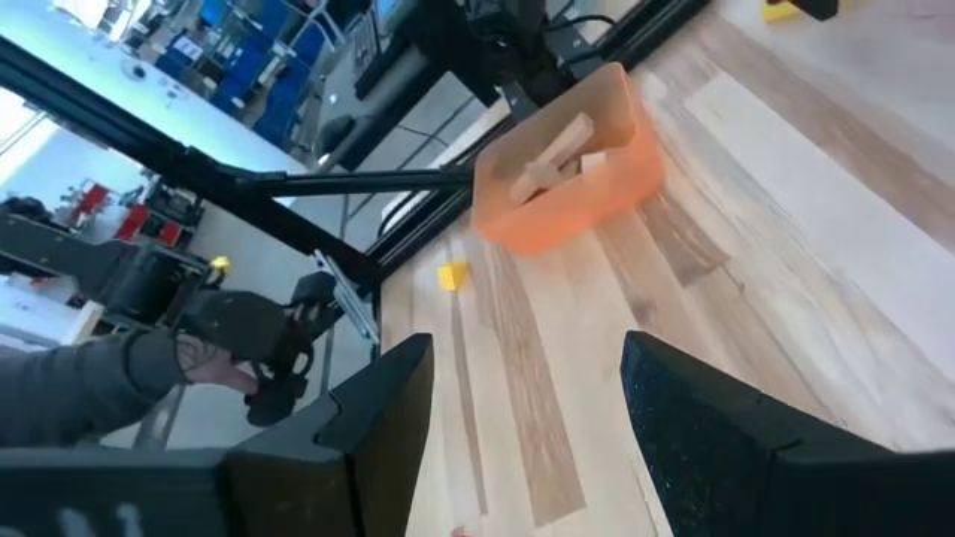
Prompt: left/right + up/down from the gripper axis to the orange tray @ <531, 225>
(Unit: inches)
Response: right: 1.5, down: 2.6

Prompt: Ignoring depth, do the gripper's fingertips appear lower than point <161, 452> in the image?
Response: no

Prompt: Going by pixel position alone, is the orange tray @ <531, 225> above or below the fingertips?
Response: above

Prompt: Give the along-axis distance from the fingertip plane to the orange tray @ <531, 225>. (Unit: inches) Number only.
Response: 14.3

